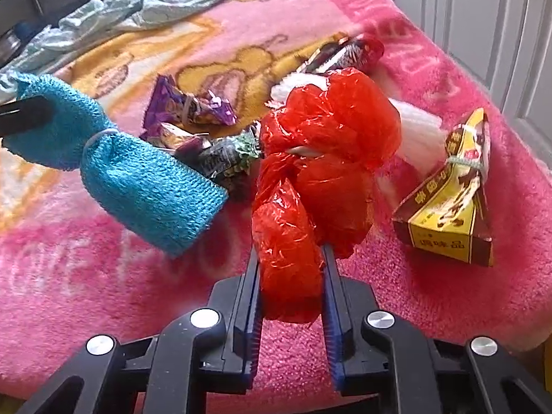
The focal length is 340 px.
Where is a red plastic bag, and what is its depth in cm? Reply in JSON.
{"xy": [311, 201], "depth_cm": 12.5}
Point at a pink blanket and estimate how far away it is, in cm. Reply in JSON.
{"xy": [30, 271], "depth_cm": 20.9}
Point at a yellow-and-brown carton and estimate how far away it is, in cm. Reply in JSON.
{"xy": [441, 219], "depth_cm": 16.6}
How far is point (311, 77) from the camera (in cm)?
26.7
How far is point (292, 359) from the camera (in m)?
0.16
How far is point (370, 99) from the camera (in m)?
0.14
